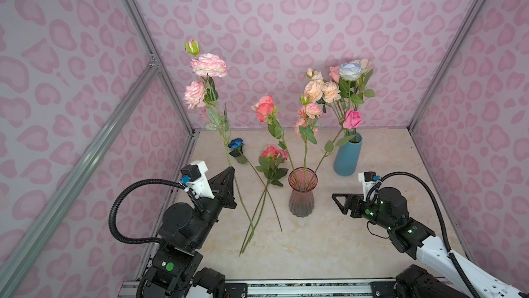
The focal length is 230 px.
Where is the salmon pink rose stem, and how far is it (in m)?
(265, 108), 0.700 m
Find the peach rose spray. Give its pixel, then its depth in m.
(317, 89), 0.733 m
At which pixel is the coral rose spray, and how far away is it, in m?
(307, 129), 0.699 m
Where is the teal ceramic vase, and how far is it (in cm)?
(347, 158), 100.7 cm
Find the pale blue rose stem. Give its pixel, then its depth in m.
(350, 71), 0.731 m
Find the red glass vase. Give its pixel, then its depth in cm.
(303, 180), 82.8 cm
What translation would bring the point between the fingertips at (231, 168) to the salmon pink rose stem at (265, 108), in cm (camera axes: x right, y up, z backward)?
8.4, 17.4, -6.9
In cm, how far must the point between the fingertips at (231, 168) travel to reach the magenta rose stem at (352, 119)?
35.8
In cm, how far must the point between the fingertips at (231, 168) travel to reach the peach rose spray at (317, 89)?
35.9
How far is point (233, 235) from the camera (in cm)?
88.5
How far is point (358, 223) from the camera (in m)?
0.905
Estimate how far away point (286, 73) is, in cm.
102.4
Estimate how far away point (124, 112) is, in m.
0.742
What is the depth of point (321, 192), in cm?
99.5
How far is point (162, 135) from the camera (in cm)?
102.7
